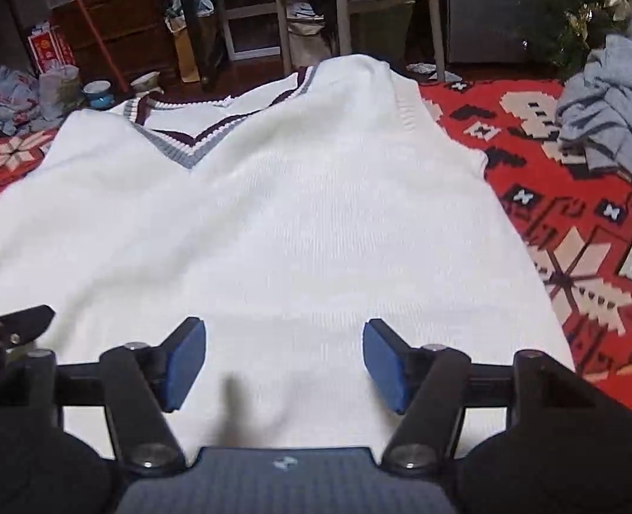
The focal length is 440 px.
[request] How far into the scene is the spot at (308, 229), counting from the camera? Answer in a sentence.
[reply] Seen from the camera, the spot at (308, 229) lies at a depth of 267 millimetres.
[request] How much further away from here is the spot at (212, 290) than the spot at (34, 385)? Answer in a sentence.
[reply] With the spot at (34, 385) set to zero depth, the spot at (212, 290) sits at 171 millimetres.
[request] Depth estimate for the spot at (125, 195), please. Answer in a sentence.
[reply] The camera is separated from the spot at (125, 195) by 307 millimetres.
